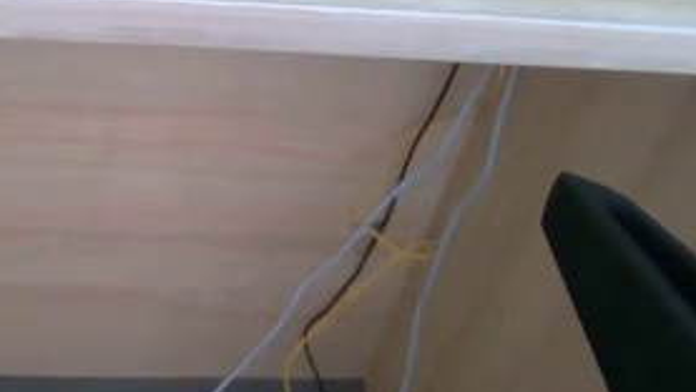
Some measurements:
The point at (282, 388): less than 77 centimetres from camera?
No.
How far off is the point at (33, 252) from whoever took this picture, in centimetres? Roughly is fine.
99 centimetres.
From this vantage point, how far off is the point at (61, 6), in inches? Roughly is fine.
10 inches.
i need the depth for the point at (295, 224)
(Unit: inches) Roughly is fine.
41 inches.
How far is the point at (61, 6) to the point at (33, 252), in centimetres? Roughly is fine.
81 centimetres.
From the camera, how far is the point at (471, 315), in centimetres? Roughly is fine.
96 centimetres.
